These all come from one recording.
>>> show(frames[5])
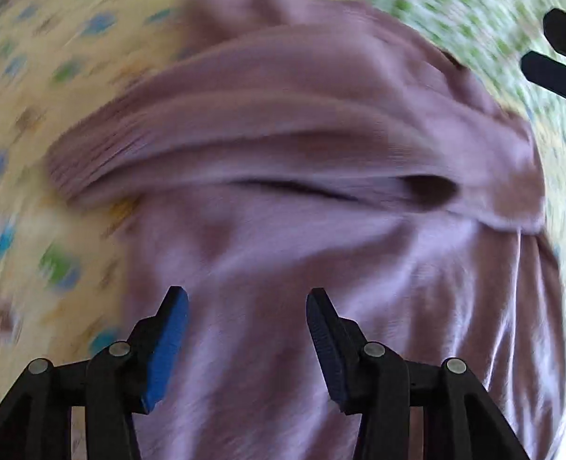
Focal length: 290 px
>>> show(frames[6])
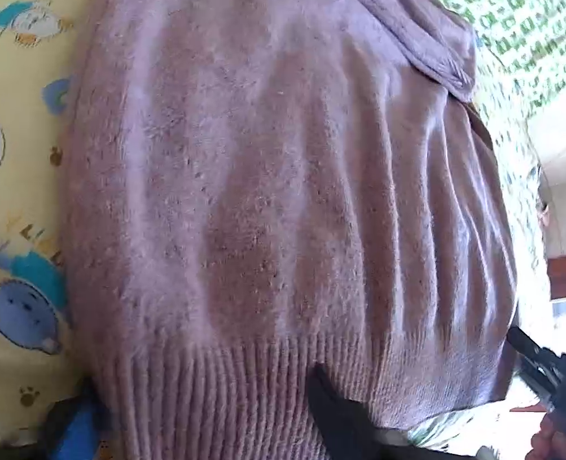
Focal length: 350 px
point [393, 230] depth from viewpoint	20.0 cm
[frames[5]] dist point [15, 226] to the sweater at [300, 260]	18.0 cm
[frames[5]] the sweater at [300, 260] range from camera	16.3 cm
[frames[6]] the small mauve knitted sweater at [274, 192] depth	15.3 cm
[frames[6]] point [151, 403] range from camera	9.7 cm
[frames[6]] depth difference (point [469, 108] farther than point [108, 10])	29.8 cm
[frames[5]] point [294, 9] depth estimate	21.8 cm
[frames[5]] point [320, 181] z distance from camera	16.7 cm
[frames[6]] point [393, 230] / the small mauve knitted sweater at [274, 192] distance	8.5 cm
